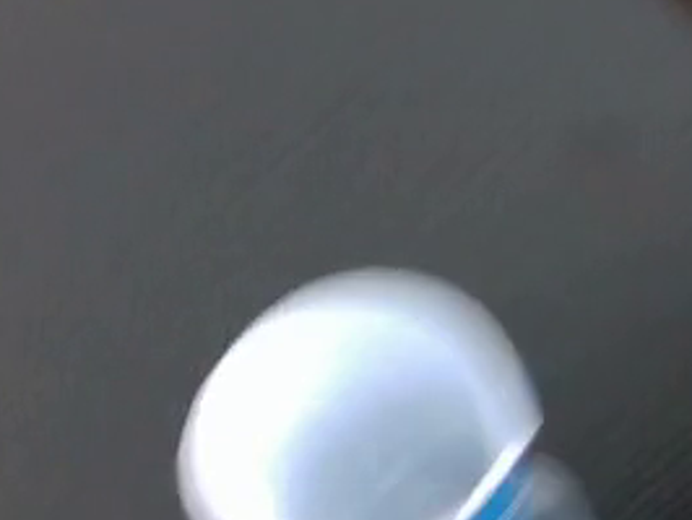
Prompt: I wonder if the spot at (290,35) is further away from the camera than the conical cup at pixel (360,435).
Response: yes

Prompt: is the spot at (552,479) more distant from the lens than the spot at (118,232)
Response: no

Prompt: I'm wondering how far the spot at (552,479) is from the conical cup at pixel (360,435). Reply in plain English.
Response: Just about 10.9cm.

